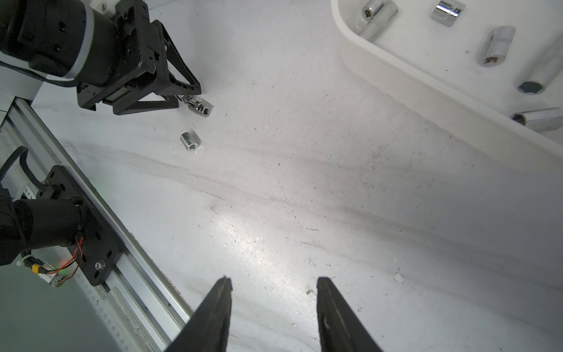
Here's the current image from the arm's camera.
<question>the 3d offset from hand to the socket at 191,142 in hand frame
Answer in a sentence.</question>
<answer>The move is 11.2 centimetres left, 0.9 centimetres up and 18.7 centimetres forward.</answer>
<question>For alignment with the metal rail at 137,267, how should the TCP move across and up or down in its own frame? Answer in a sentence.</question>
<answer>The in-plane displacement from the gripper axis to the metal rail at 137,267 amounts to 19.3 centimetres left and 14.1 centimetres down.</answer>
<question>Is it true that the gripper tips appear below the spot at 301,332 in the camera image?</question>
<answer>No.</answer>
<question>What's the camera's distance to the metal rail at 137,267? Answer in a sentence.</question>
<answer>It's roughly 27.4 centimetres from the lens.</answer>
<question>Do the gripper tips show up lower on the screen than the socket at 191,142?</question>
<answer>Yes.</answer>
